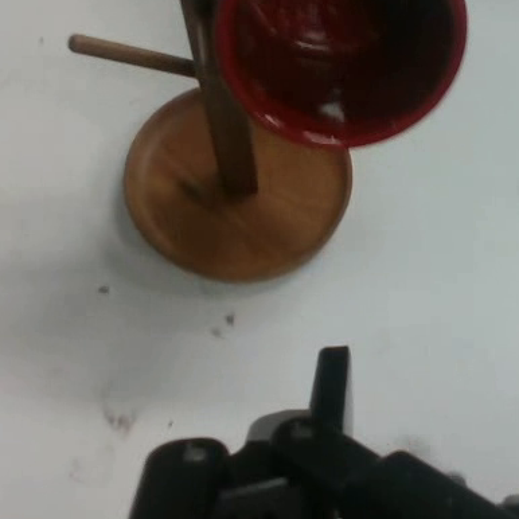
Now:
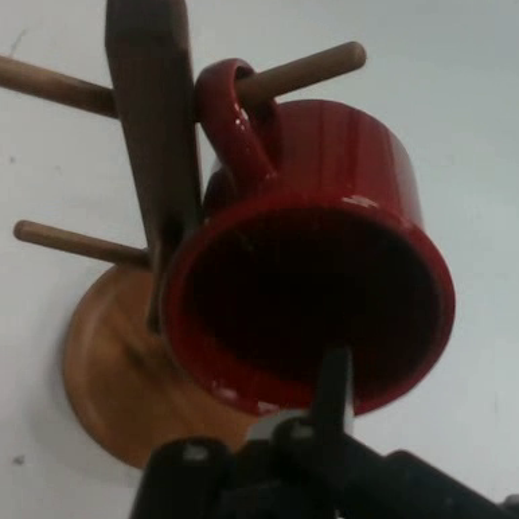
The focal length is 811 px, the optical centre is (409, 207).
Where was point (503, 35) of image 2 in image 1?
out of view
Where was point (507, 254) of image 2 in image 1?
[513, 64]
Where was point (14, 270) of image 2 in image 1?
[64, 132]
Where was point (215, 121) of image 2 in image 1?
out of view
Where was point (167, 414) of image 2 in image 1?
[227, 232]
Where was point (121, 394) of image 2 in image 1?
[183, 220]
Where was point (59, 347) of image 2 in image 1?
[119, 191]
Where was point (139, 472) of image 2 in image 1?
[211, 285]
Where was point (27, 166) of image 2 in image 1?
[56, 40]
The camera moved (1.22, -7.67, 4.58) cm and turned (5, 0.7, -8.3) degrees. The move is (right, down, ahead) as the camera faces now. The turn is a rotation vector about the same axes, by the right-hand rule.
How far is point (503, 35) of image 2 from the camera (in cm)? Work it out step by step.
Same point in image 1: out of view, so can't triangulate
Depth by eye ≈ 68.2 cm
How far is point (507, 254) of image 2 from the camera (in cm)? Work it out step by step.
Same point in image 1: (513, 64)
Lens distortion: small
Without the rotation = (513, 64) rotated by (-5, -0.7, 8.3) degrees = (516, 151)
Parallax in y = 151 − 254 = -103 px
Pixels from centre = 151 − 207 = -56 px
Depth = (focal length × move down − pixels from centre × move ahead) ÷ parallax = (811 × (-7.67) − (-56) × 4.58) ÷ (-103) = (-6220.37 − (-256.48)) ÷ (-103) = -5963.89 ÷ (-103) = 57.9 cm
